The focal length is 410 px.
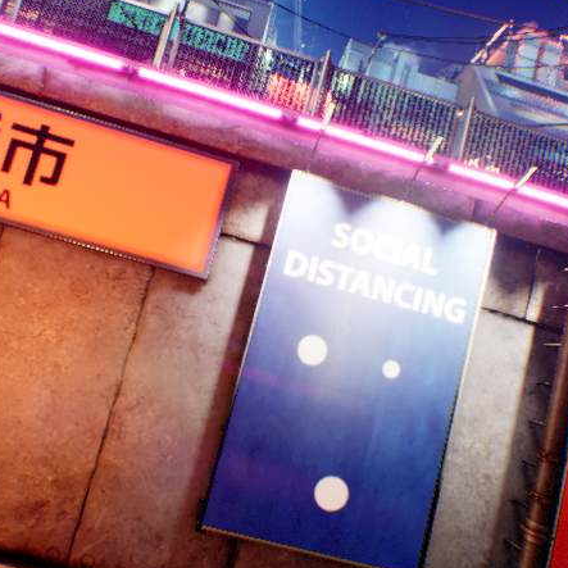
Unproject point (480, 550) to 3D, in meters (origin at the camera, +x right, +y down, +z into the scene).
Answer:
(2.67, 3.66, 5.61)

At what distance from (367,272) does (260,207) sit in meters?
1.72

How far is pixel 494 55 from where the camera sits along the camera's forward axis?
28.7m

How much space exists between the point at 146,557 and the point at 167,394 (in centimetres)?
207

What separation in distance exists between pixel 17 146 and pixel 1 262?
4.95 ft

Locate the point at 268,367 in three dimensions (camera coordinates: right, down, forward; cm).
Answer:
(-20, 100, 481)

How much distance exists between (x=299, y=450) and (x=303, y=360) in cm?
105

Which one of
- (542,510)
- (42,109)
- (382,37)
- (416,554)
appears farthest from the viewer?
(382,37)

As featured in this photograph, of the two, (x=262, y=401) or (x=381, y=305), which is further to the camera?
(x=381, y=305)

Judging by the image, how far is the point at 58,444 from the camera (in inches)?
192

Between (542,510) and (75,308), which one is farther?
(75,308)

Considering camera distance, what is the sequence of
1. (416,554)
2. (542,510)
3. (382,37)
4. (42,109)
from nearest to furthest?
(542,510)
(416,554)
(42,109)
(382,37)

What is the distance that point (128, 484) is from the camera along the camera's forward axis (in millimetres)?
4940

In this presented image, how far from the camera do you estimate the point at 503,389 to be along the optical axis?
237 inches

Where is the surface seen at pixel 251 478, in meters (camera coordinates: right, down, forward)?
(-0.38, 2.27, 4.59)

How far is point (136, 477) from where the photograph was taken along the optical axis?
16.3 ft

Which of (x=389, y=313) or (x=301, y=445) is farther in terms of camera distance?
(x=389, y=313)

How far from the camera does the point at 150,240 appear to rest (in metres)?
5.30

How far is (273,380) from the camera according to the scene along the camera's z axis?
480 cm

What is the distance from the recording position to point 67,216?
5163 millimetres

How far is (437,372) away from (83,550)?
195 inches

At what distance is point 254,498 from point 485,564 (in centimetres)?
353

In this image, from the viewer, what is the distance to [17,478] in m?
4.72
